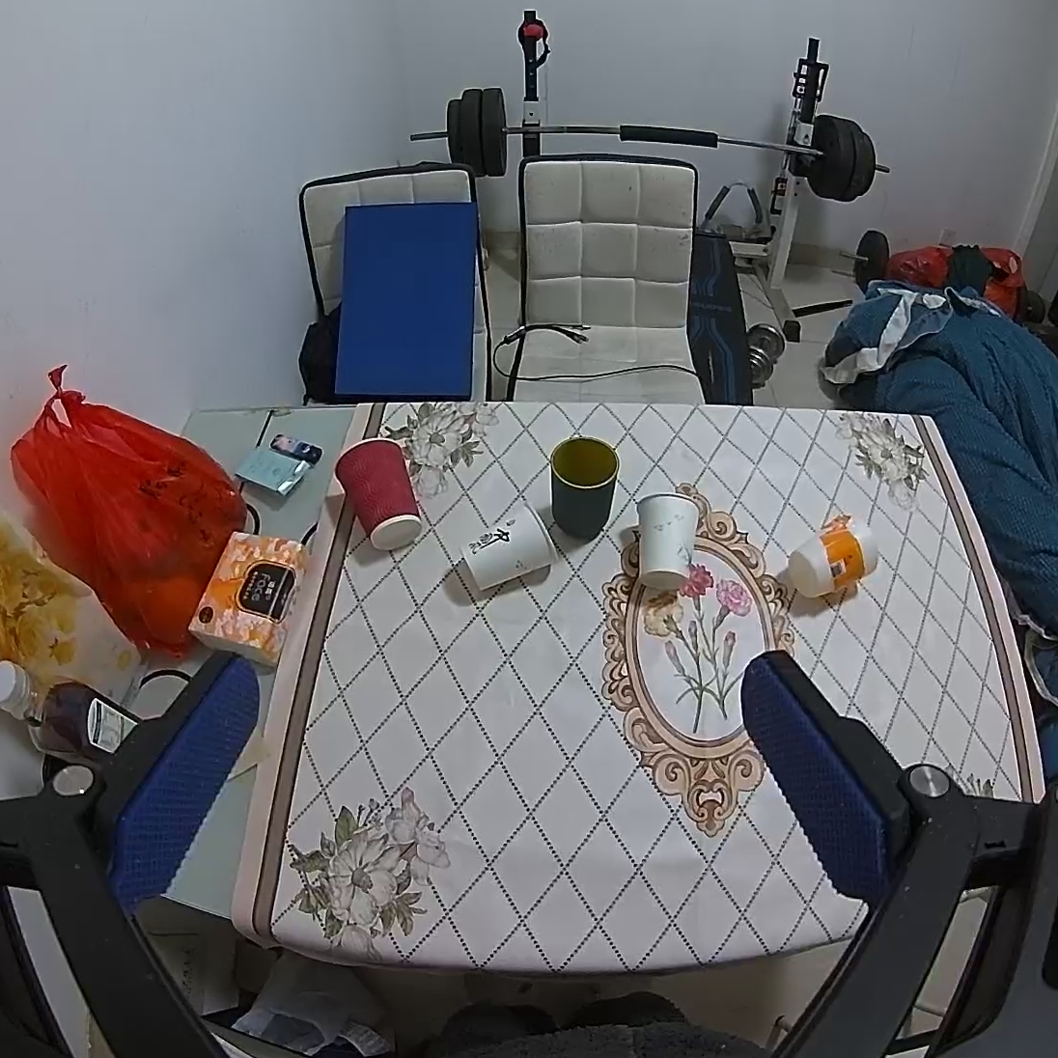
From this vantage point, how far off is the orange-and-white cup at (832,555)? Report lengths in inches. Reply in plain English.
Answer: The depth of the orange-and-white cup at (832,555) is 21.8 inches.
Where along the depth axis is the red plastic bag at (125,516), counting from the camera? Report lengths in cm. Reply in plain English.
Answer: The red plastic bag at (125,516) appears at a camera distance of 53.8 centimeters.
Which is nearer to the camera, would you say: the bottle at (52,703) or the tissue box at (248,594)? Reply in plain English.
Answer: Of the bottle at (52,703) and the tissue box at (248,594), the camera is closer to the bottle.
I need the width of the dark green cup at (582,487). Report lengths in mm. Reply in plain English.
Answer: The dark green cup at (582,487) is approximately 64 millimeters in width.
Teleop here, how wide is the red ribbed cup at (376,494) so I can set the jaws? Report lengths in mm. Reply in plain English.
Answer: The width of the red ribbed cup at (376,494) is 72 millimeters.
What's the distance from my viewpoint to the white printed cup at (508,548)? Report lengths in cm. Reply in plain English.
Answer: From the viewpoint of this photo, the white printed cup at (508,548) is 60.2 centimeters away.
